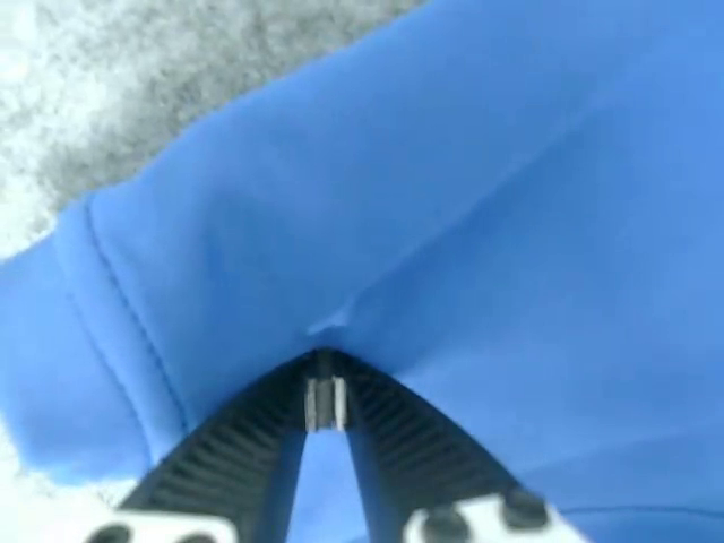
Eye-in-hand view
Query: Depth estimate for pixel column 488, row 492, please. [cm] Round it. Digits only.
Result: 8
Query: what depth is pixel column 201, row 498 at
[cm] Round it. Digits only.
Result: 8
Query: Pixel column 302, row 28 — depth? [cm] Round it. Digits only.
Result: 9
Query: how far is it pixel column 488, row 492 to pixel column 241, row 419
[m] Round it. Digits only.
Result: 0.05
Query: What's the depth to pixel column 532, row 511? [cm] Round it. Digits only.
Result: 8
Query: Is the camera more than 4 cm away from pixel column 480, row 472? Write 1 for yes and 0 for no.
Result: 1
